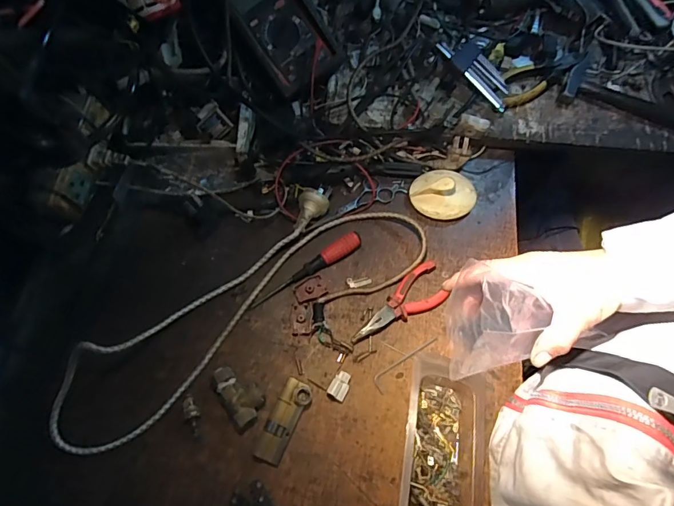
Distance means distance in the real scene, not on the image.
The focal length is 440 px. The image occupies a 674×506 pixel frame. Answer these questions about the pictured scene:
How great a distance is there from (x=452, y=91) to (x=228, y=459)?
1.884ft

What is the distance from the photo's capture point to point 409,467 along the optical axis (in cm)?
46.6

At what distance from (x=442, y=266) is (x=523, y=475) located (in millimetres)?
270

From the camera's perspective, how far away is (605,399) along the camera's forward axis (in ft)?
1.067

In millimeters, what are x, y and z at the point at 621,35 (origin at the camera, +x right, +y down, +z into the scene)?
(434, -332, 667)

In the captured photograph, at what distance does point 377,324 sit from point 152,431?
0.277 m

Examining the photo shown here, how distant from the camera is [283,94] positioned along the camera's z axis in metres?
0.603

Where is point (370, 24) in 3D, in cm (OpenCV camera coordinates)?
(5.1, -34.8, 66.7)

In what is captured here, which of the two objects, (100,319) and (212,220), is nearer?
(100,319)

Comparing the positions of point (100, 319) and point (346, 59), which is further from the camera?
point (346, 59)

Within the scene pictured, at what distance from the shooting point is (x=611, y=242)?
39.6cm

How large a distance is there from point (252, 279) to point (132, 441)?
0.720 ft

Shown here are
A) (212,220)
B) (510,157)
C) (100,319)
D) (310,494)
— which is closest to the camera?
(310,494)

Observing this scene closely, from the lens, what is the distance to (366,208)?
0.589 meters

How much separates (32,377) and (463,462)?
49.4 cm

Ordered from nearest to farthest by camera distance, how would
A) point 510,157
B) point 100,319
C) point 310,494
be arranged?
1. point 310,494
2. point 100,319
3. point 510,157

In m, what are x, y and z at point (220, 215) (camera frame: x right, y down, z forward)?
(-0.156, -0.050, 0.585)

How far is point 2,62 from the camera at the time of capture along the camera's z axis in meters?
0.366

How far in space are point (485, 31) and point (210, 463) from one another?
0.707 meters

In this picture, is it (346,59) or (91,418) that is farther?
(346,59)

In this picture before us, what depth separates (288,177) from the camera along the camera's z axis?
589mm

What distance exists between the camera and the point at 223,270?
21.72 inches

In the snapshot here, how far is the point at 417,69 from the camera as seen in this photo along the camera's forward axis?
65.1 cm
